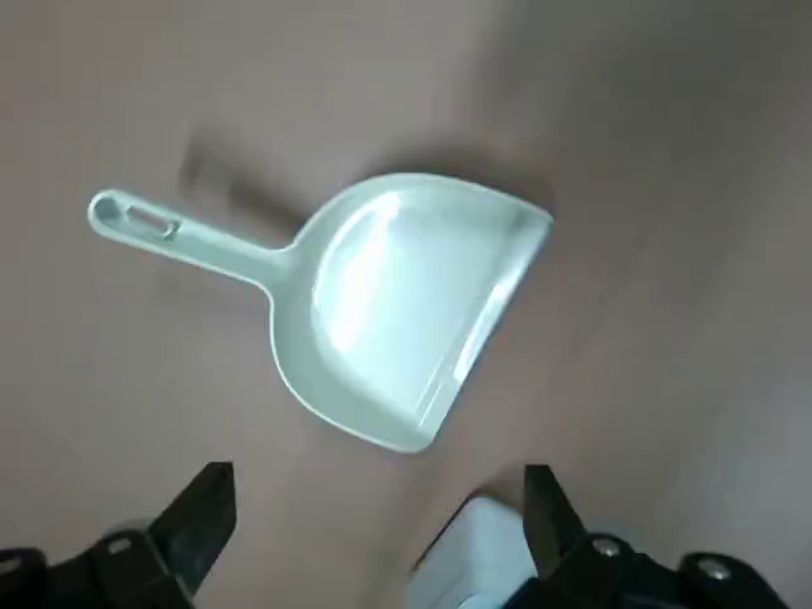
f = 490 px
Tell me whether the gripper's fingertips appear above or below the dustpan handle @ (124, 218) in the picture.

The gripper's fingertips appear below the dustpan handle @ (124, 218) in the picture.

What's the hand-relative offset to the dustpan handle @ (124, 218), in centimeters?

About 18.8 centimeters left, 9.0 centimeters up and 18.6 centimeters forward.

